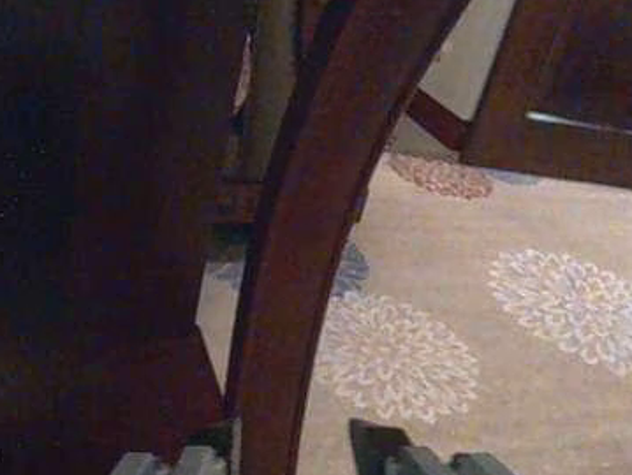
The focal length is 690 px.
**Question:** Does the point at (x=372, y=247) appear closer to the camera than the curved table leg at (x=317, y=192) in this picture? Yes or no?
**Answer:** no

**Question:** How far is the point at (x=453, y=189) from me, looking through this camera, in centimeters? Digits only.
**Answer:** 187.6

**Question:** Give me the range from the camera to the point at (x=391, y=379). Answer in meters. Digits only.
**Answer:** 1.135

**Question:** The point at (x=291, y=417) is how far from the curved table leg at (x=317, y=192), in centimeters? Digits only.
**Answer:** 22.5

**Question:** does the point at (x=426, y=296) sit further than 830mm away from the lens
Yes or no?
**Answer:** yes

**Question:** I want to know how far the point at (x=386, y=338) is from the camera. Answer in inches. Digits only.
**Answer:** 48.3

